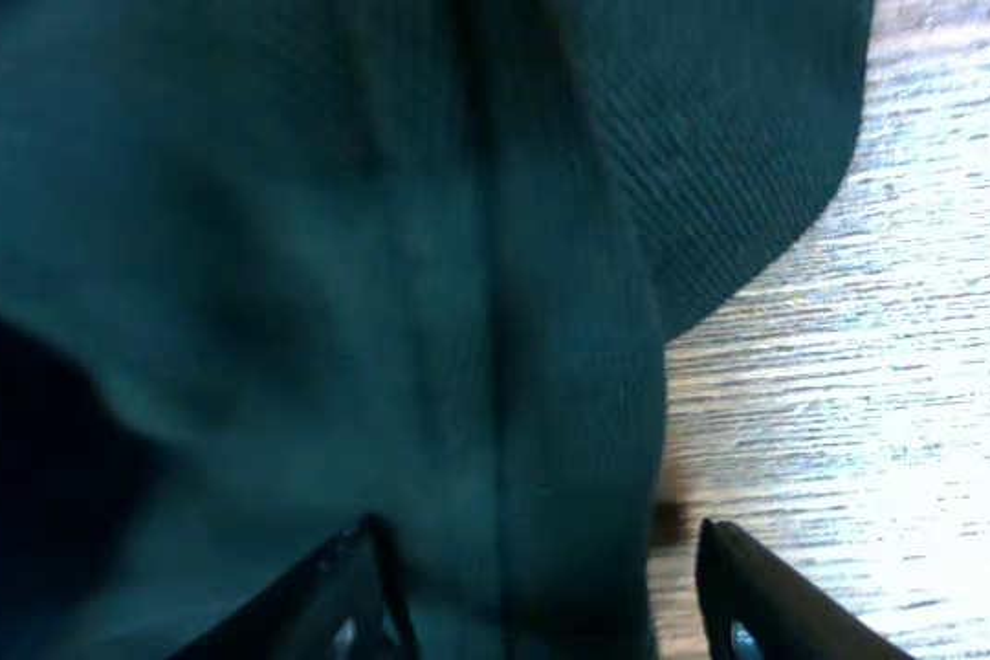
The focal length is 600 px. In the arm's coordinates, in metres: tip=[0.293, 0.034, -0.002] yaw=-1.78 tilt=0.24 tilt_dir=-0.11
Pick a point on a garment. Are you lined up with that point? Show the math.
Garment: pixel (365, 220)
Spot straight below the gripper: (553, 529)
Error right in the picture ≈ -0.029 m
Error up in the picture ≈ 0.051 m
Picture right, in the arm's axes = (cos(yaw), sin(yaw)) = (cos(-1.78), sin(-1.78)) = (-0.208, -0.978)
Picture up, in the arm's axes = (-sin(yaw), cos(yaw)) = (0.978, -0.208)
Move = error right × picture right + error up × picture up = -0.029 × (-0.208, -0.978) + 0.051 × (0.978, -0.208) = (0.056, 0.018) m
New position = tip + move = (0.293, 0.034) + (0.056, 0.018) = (0.349, 0.052) m
Length of the move = √(0.056² + 0.018²) = 0.059 m
Lined up (within 0.02 m)? 0.059 ≥ 0.02, so no
